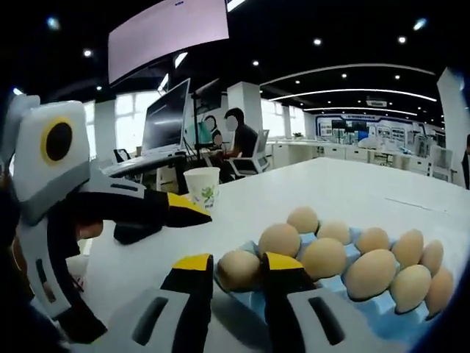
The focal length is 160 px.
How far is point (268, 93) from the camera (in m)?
5.070
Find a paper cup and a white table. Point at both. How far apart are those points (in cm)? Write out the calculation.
Paper cup: at (201, 187), depth ≈ 28.0 cm
White table: at (352, 191), depth ≈ 33.7 cm
Offset across the image ≈ 38.0 cm
Depth offset = 33.7 - 28.0 = 5.7 cm
Total distance = √(offset across the image² + depth offset²) = √(38.0² + 5.7²) = 38.4 cm
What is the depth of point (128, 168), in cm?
31.8
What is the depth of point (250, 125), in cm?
417.5
